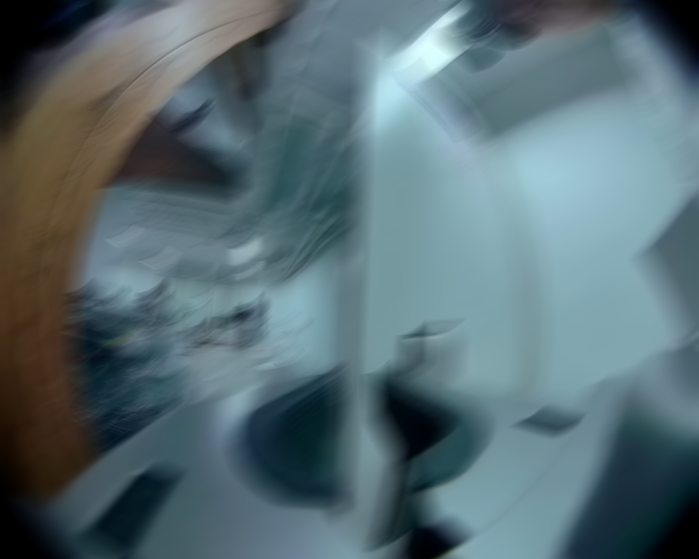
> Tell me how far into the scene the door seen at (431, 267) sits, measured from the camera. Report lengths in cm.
About 17.1 cm
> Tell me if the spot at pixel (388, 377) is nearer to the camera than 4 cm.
No
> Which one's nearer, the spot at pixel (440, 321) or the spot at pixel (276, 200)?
The spot at pixel (440, 321)
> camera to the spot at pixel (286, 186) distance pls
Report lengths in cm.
About 189.9 cm
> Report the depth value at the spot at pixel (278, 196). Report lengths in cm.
About 204.7 cm
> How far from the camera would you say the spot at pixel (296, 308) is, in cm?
About 357.1 cm
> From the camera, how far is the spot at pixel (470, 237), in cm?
About 24.0 cm
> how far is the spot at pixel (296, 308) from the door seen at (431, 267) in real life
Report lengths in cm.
About 365.8 cm
